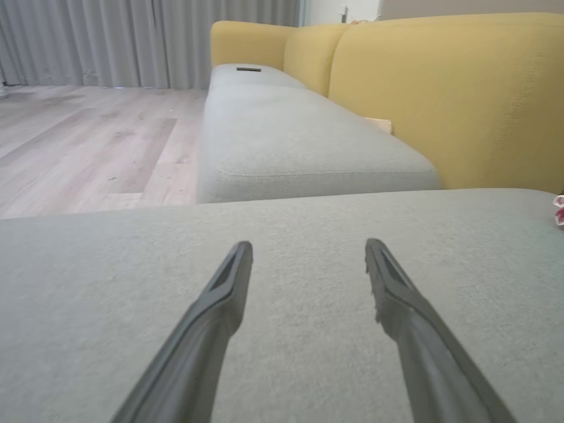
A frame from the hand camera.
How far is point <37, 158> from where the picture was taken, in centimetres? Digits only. 146.0
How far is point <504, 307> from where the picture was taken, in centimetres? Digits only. 22.1
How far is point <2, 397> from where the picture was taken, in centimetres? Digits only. 16.0
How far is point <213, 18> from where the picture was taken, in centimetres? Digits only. 318.1
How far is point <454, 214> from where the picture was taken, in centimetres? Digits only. 36.9
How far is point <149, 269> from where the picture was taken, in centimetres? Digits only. 25.5
